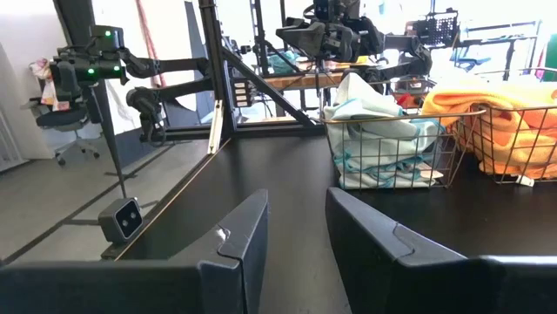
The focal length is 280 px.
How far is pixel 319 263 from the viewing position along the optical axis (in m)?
0.32

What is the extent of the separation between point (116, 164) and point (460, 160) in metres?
2.80

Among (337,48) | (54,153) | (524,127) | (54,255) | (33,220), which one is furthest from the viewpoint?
(54,153)

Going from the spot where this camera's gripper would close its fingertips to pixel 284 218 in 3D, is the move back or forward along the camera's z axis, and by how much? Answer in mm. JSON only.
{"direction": "forward", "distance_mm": 294}

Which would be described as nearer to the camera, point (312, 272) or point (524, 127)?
point (312, 272)

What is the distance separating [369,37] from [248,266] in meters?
0.66

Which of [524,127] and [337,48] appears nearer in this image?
[524,127]

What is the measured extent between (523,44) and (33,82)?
6.39m

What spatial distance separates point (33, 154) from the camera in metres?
3.54

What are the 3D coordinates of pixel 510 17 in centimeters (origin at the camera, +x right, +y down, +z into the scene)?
(337.0, -199.1, 404.1)

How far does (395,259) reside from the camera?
6.1 centimetres

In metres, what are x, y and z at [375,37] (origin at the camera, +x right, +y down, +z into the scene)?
(0.217, -0.258, 0.615)

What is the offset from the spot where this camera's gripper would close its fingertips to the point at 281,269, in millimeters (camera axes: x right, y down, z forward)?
(-4, 106, 207)

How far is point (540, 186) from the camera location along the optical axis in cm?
39.9

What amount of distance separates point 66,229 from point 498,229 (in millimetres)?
2569

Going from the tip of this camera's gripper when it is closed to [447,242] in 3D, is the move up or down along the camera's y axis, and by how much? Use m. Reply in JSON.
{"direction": "down", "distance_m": 0.078}

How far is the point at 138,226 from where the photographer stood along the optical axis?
15.98 inches

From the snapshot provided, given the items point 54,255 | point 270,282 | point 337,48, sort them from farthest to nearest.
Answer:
1. point 54,255
2. point 337,48
3. point 270,282

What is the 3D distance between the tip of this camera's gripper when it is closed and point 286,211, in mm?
316

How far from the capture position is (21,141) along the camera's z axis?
3387 mm

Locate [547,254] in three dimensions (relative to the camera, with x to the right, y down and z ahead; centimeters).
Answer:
(27.8, 9.9, 28.8)

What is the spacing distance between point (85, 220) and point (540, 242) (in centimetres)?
259.7

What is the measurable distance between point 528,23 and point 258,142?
17.232 feet

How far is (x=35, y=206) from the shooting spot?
2.51 metres

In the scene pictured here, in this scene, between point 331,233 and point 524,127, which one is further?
point 524,127

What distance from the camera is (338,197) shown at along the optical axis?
0.314ft

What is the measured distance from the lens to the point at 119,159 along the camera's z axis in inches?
106.58
